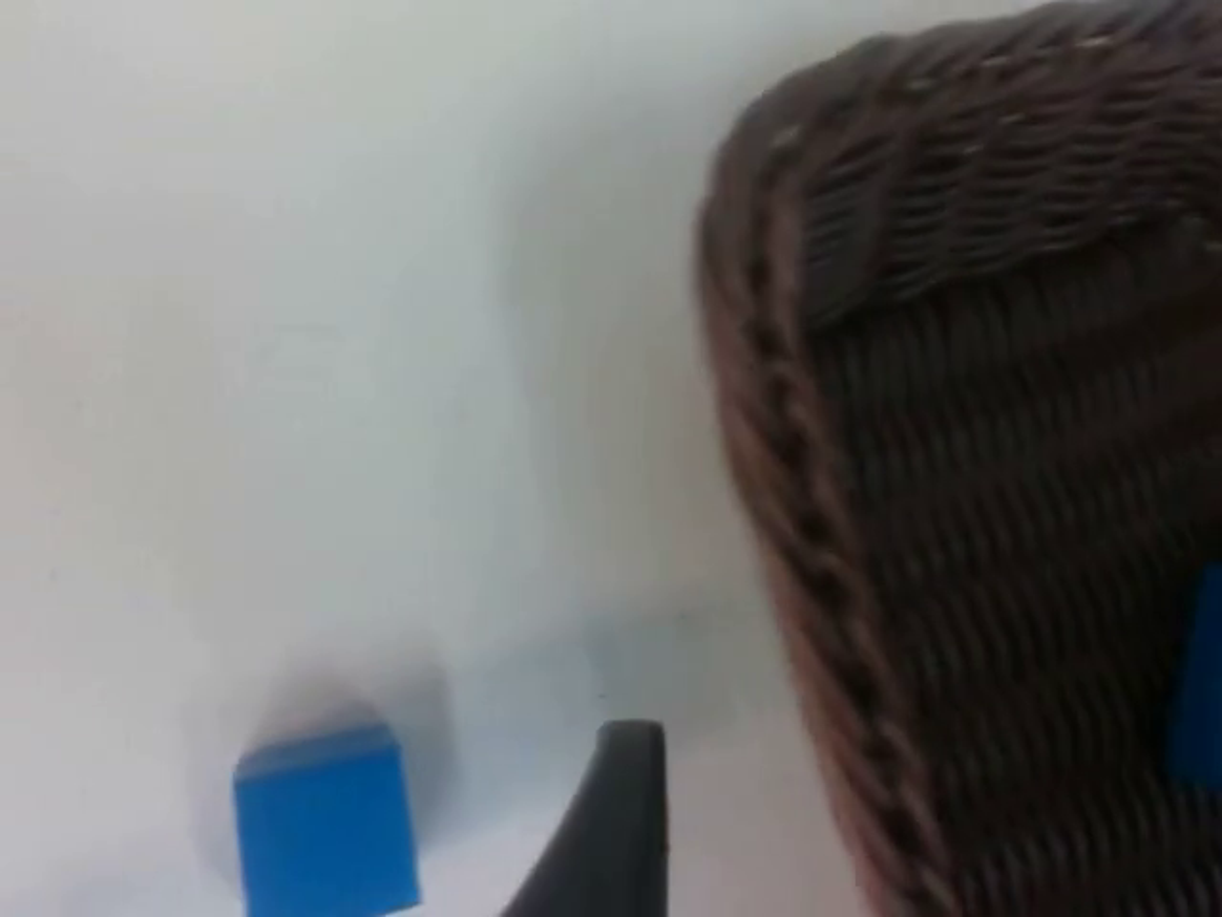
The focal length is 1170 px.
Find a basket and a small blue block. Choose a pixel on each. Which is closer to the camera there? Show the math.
Basket: pixel (961, 224), depth ≈ 23.8 cm
Small blue block: pixel (325, 820), depth ≈ 20.4 cm
Depths: 20.4 < 23.8
Closer to the camera: small blue block
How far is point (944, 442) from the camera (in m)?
0.258
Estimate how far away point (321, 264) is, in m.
0.240
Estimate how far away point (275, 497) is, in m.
0.234
